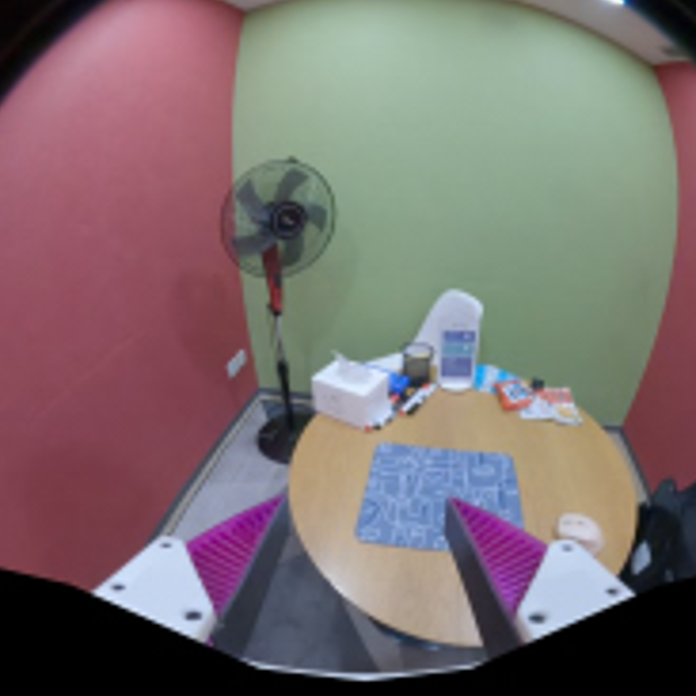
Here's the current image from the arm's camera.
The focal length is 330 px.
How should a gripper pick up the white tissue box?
Gently by its sides, without crushing it.
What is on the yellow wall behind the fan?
That wall is green, not yellow, and looks bare.
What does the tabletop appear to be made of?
It seems to be made of wood or a wood-look laminate.
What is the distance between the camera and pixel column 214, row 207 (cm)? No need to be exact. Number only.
143
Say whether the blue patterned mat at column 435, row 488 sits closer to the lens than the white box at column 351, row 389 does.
yep
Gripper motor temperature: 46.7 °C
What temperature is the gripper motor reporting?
46.7 °C
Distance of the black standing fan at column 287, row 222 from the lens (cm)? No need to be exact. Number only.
109
